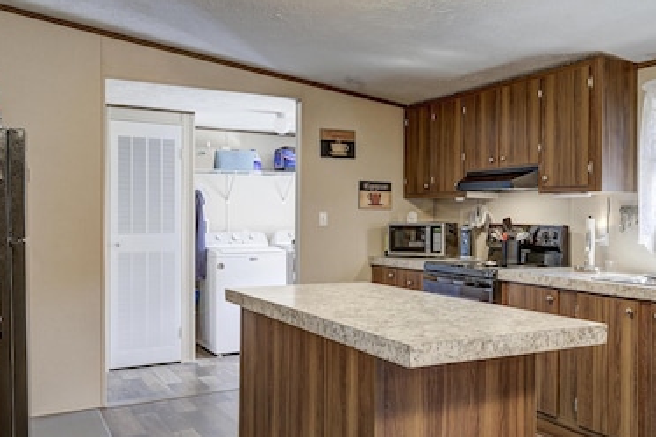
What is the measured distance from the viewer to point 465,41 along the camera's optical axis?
3771 mm

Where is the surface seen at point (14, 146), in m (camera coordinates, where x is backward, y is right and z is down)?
(-3.44, -1.57, -0.36)

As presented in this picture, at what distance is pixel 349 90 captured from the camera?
534cm

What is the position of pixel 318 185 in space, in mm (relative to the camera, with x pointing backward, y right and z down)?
(-5251, -64, -271)

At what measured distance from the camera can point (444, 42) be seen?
384 cm

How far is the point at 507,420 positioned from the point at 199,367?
3.92 m

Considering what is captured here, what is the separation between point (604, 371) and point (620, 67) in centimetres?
184

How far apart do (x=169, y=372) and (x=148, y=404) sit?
0.87 meters

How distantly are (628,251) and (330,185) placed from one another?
246 cm

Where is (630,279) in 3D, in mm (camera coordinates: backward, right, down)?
(-3232, 1647, 333)

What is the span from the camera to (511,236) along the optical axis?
450 centimetres

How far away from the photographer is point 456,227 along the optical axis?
5350mm

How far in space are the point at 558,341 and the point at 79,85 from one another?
3.78m

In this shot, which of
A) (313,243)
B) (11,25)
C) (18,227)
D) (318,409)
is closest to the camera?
(318,409)

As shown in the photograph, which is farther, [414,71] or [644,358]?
[414,71]

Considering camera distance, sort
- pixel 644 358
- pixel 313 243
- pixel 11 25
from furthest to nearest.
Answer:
1. pixel 313 243
2. pixel 11 25
3. pixel 644 358

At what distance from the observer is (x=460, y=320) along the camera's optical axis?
1.90m

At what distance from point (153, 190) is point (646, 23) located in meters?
3.96

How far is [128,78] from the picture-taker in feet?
15.1

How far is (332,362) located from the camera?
6.64 ft

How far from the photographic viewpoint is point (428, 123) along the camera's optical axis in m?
5.31

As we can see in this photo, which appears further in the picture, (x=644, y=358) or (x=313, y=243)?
(x=313, y=243)
